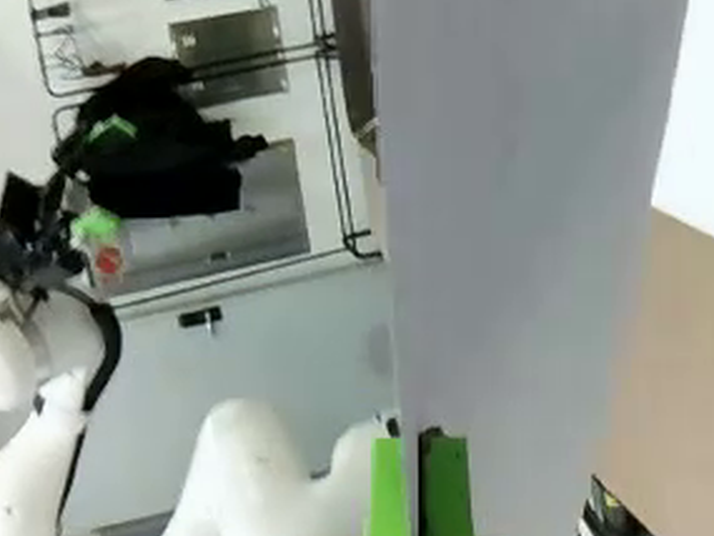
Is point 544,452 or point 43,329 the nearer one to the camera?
point 544,452

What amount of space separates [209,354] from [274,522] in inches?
156.82

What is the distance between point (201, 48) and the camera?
13.871 feet

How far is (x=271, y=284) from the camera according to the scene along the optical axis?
473.1 cm

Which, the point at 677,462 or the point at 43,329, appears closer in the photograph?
the point at 677,462

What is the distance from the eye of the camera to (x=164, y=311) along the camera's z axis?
4.657m

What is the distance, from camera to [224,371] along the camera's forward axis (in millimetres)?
4854

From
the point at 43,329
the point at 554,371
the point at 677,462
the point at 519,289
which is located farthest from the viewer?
the point at 43,329

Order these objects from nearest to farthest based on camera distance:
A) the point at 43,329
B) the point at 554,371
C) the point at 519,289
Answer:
1. the point at 519,289
2. the point at 554,371
3. the point at 43,329

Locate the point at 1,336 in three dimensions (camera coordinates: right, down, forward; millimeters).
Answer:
(-335, 67, 804)

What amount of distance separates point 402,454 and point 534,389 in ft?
0.159

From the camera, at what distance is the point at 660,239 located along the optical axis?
1.456 feet

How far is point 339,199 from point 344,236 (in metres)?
0.212

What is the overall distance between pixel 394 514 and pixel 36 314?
2.549ft

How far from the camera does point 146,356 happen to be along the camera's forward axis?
15.474 feet

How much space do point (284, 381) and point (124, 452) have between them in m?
0.995

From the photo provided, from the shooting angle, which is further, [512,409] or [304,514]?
[304,514]

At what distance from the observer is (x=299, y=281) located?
476.3 cm

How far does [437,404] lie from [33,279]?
68.7 centimetres

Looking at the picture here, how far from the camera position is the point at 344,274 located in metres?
4.807

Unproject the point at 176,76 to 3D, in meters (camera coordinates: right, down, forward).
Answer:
(-0.869, -0.907, 4.196)

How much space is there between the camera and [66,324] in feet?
2.842

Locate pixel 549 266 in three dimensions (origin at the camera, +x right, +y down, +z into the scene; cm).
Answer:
(3.4, 0.0, 15.9)
